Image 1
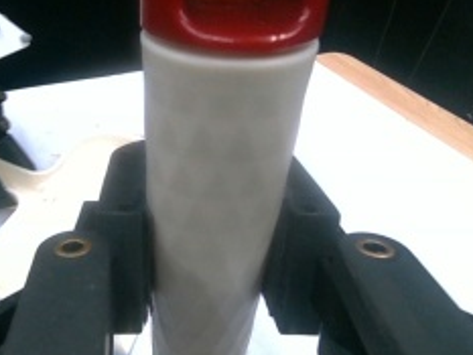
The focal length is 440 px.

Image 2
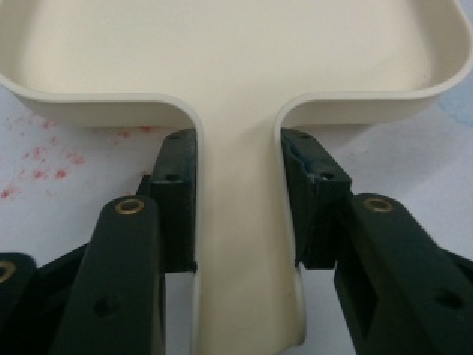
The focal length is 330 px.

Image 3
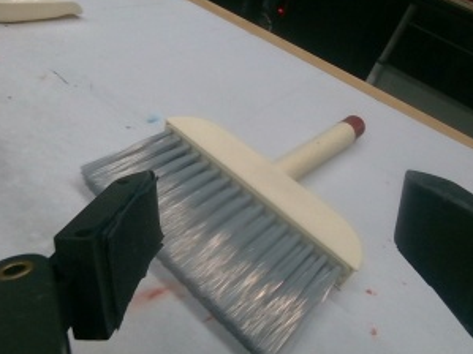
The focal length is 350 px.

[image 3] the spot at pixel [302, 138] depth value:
0.319 m
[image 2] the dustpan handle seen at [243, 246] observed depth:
0.098 m
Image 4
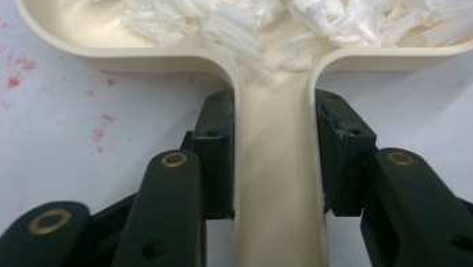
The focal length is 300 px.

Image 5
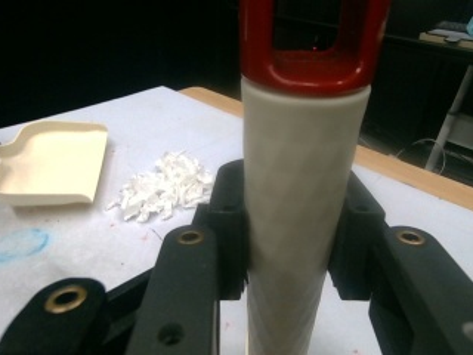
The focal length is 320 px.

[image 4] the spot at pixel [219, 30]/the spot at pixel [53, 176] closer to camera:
the spot at pixel [219, 30]
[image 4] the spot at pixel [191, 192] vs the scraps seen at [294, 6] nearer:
the spot at pixel [191, 192]
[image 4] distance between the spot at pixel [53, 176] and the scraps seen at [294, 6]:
0.110 m
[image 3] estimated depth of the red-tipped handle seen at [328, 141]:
0.286 m
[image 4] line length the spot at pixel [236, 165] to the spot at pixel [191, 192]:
0.028 m
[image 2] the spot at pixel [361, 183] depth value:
0.142 m
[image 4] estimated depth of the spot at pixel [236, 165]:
0.088 m
